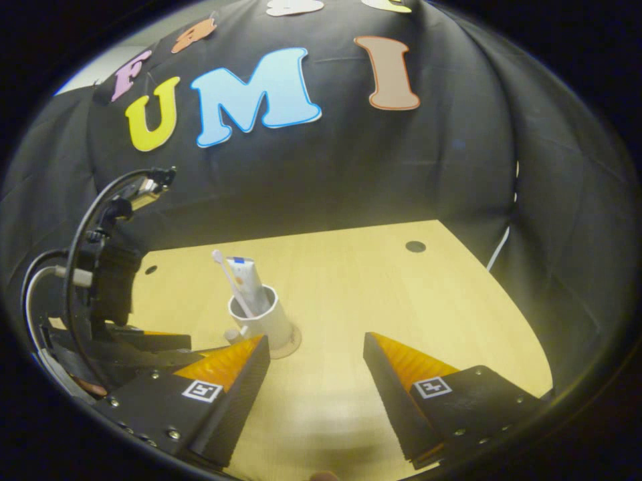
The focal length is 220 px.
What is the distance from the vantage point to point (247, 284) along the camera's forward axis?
0.874ft

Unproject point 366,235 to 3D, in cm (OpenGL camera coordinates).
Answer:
(13.3, 1.7, -62.1)

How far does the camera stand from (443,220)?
24.19 inches

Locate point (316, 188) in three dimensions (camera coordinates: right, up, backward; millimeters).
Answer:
(-12, 167, -592)

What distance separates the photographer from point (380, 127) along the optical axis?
1.566ft

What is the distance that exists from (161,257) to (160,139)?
0.494 metres

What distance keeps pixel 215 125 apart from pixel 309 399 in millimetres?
731

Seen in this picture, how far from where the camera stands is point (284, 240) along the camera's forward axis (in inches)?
26.15

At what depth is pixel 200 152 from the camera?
0.518 m

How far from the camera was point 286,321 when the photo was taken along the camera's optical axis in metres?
0.312

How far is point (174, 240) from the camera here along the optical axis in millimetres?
683

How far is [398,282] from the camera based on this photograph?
0.429m

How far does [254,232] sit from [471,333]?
2.182ft

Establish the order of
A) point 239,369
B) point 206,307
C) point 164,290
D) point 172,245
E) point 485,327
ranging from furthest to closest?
point 172,245
point 164,290
point 206,307
point 485,327
point 239,369

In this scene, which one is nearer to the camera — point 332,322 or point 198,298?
point 332,322

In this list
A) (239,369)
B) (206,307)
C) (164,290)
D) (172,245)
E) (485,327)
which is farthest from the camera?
(172,245)

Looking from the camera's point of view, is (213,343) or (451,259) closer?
(213,343)

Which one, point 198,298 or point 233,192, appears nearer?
point 198,298

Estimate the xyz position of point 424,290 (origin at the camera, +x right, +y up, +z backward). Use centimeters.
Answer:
(21.4, -11.6, -39.3)

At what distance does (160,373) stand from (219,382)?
3.1 cm

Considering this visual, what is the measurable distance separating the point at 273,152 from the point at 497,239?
799mm

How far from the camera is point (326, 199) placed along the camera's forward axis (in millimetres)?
611

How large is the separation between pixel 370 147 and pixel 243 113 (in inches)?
14.11
